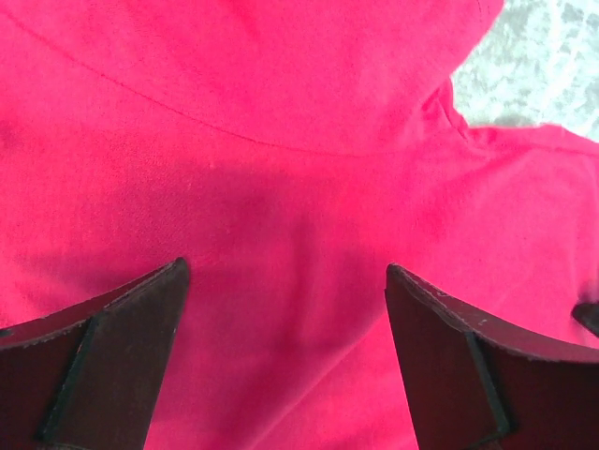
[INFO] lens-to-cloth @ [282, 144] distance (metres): 0.157
